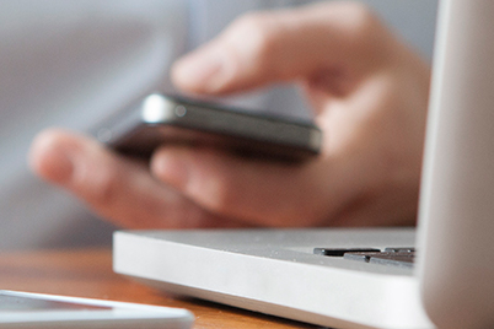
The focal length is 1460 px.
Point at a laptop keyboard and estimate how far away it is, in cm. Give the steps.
Location: (371, 255)
Endpoints: (311, 251), (413, 258)
Size in the image = √((413 - 311)² + (258 - 251)²) = 102 px
True size ≈ 3.0 cm
Distance = focal length · true size / size in the image = 1460 · 3.0 / 102 = 42.9 cm
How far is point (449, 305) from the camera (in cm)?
34.3
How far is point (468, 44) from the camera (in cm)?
32.6
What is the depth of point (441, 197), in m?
0.330
